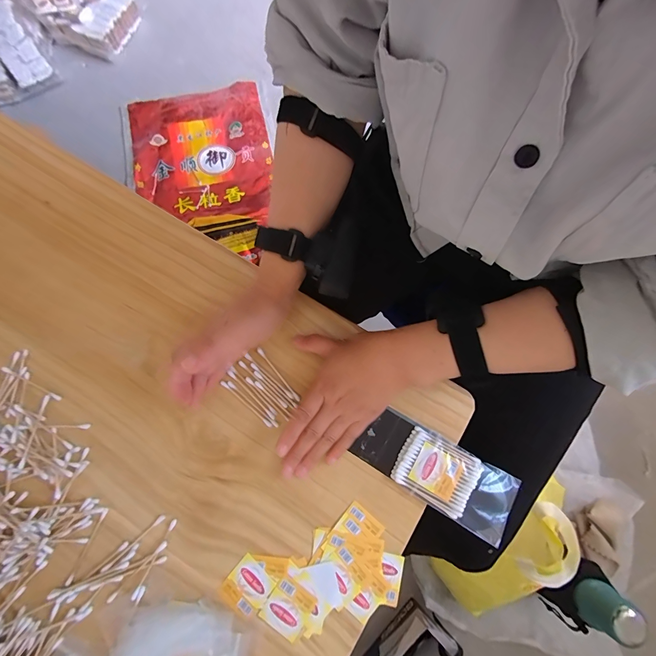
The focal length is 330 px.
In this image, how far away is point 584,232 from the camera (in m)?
0.180

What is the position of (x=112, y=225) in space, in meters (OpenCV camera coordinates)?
(-0.265, -0.126, 0.408)

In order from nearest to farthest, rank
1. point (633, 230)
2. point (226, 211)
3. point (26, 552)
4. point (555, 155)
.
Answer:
point (633, 230) < point (555, 155) < point (26, 552) < point (226, 211)

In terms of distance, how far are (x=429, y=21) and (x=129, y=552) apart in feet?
1.522

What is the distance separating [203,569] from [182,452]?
110 mm

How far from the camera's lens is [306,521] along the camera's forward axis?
326mm

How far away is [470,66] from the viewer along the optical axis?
0.159 meters

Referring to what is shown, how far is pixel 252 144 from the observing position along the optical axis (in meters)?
1.025

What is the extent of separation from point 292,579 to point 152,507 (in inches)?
6.00

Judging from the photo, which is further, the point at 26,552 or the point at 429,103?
the point at 26,552

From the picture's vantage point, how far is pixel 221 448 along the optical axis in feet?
1.116

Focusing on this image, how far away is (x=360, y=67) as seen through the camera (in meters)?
0.252

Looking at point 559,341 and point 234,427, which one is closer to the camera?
point 559,341

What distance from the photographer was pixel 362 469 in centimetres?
33.6

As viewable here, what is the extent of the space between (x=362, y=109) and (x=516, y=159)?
0.134 m

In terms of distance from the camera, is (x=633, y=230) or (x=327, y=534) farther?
(x=327, y=534)

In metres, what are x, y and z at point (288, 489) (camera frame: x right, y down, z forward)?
(-0.040, 0.161, 0.330)

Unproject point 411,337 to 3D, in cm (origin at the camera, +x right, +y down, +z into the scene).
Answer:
(7.1, 0.8, 28.2)

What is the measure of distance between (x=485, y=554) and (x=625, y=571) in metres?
0.645

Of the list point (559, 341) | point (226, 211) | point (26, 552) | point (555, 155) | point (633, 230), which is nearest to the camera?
point (633, 230)

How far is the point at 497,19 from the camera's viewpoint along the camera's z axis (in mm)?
144

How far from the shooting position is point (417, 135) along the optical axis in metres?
0.203

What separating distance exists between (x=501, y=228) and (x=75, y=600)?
0.483 metres
